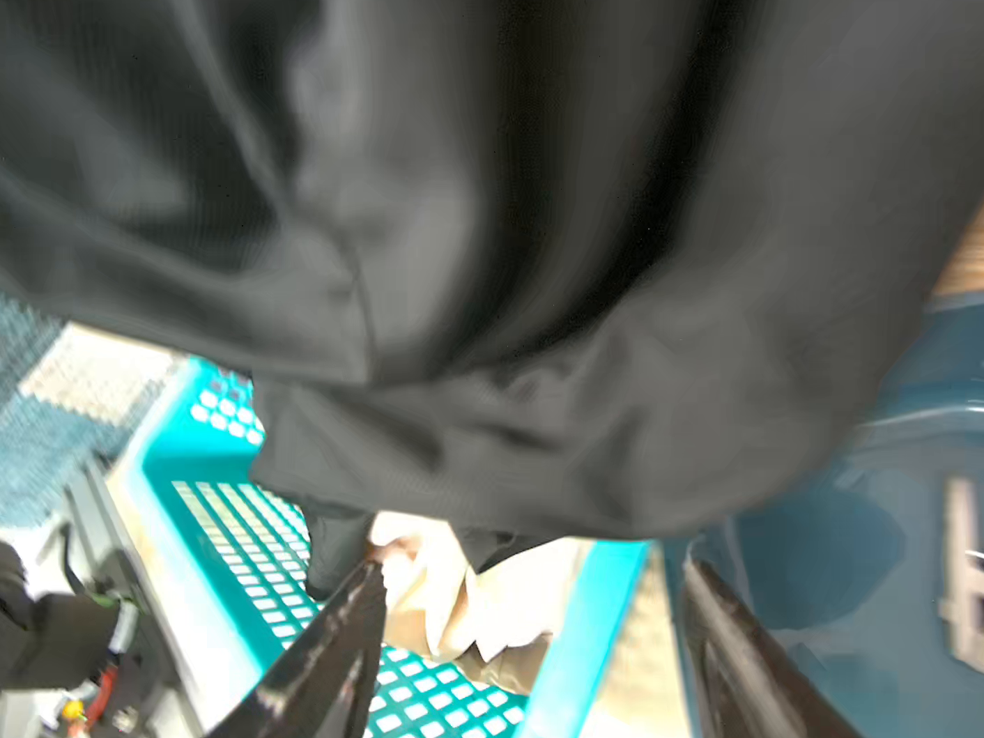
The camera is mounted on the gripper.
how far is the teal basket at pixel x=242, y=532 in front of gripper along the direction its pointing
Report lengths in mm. Approximately 138 millimeters.
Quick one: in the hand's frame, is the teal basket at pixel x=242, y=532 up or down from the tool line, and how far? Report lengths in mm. Down: 142 millimeters.
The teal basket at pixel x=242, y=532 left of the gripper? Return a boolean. True
